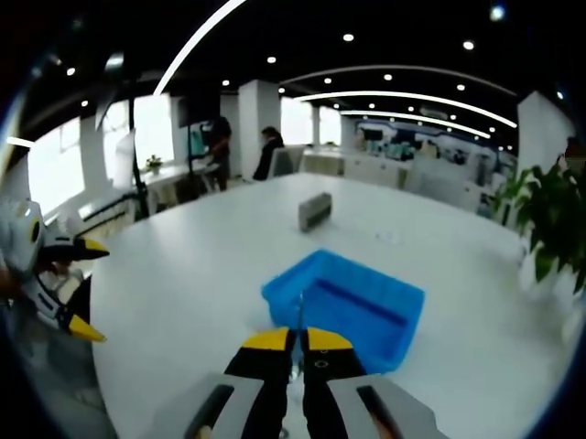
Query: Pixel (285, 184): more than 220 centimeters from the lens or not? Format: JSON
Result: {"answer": false}
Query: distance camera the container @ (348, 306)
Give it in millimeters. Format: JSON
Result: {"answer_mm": 248}
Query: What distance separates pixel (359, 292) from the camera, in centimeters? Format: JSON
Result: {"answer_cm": 25}
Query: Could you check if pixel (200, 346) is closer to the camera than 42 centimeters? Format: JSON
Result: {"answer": true}
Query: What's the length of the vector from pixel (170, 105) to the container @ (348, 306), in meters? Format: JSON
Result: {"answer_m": 4.88}
